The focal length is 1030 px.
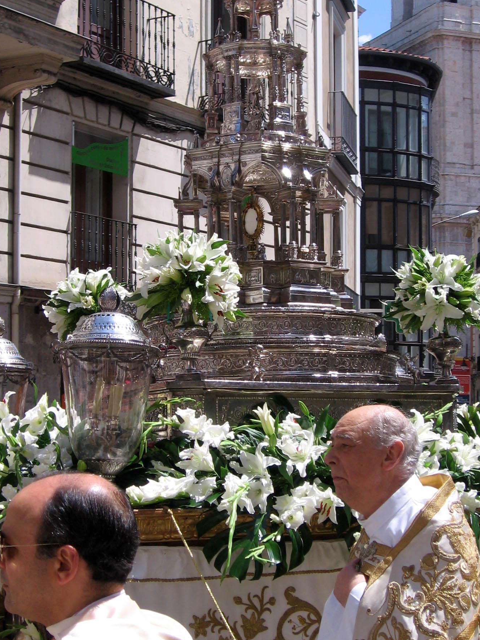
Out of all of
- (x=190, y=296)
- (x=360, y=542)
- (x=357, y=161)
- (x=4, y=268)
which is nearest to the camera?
(x=360, y=542)

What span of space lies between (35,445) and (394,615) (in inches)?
76.1

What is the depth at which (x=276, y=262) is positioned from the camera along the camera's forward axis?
6565 mm

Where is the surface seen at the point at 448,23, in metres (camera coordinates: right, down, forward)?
(9.74, -13.85, 48.72)

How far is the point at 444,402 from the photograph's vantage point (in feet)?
19.3

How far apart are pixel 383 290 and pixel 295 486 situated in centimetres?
2910

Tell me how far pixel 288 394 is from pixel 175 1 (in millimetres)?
10407

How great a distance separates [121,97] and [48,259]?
100 inches

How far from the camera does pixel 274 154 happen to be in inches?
260

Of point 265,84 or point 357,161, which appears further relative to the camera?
point 357,161

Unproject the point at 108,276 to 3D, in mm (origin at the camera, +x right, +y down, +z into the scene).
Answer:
(-726, -242, 5695)

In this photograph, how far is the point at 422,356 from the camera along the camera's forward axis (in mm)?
32406

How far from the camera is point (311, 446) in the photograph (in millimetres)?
4145

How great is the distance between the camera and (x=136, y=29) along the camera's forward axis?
13.7m

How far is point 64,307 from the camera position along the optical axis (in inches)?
222

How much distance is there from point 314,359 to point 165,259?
1.27 metres

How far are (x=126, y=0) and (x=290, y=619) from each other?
11.5m

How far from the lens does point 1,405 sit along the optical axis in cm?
465

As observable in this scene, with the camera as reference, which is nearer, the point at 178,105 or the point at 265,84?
the point at 265,84

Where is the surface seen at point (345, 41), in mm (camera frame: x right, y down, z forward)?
(2169, -5741, 21465)

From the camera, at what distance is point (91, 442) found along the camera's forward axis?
4.11 m

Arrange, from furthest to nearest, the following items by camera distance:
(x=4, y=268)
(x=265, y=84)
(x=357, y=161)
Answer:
(x=357, y=161) → (x=4, y=268) → (x=265, y=84)
